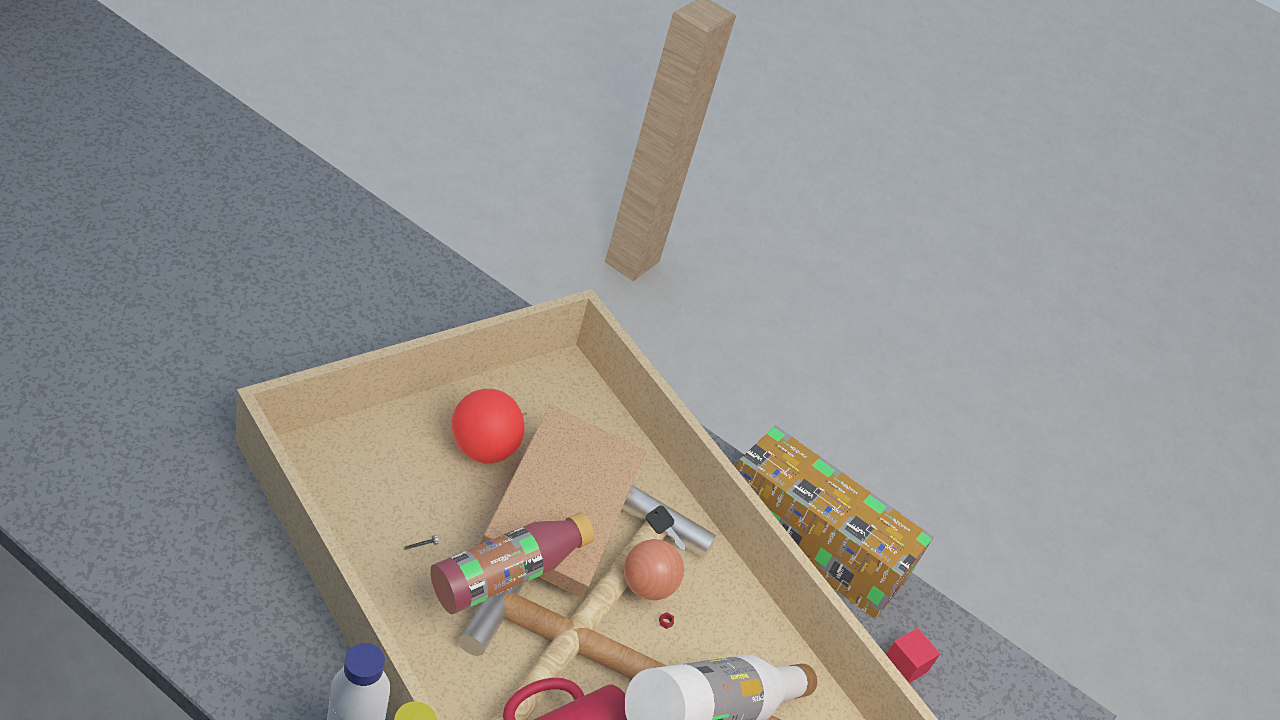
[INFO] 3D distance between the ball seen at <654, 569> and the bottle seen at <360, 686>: 1.0 ft
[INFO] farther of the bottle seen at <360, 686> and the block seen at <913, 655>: the block
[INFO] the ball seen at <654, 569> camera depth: 4.1 ft
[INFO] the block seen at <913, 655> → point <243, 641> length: 2.0 ft
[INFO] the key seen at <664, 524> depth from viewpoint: 4.4 ft
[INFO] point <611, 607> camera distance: 4.1 ft
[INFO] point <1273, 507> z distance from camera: 9.9 ft
